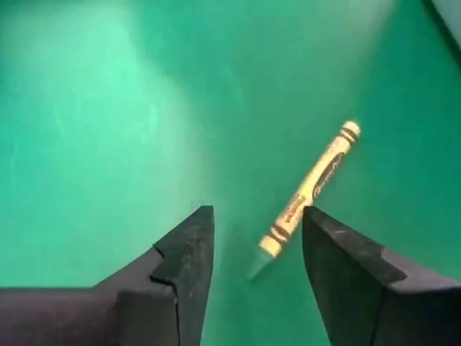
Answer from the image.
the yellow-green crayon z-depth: 15 cm.
